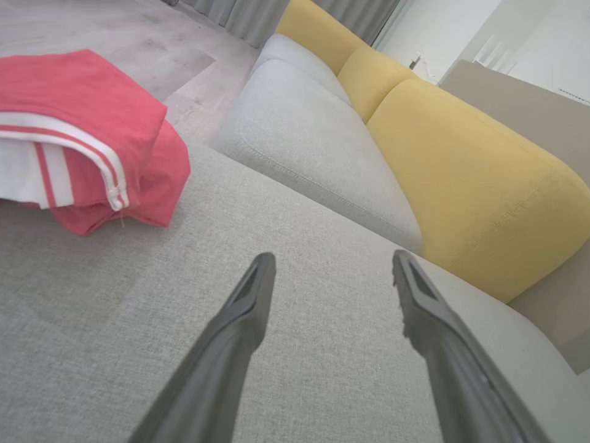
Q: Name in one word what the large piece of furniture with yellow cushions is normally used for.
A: Sitting
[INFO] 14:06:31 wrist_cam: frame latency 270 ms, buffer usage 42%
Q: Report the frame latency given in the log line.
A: The frame latency is 270 ms.
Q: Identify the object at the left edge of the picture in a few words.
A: A folded red and white garment
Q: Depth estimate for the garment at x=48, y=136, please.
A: roughly 17.5 centimetres
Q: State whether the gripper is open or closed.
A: The gripper is open.
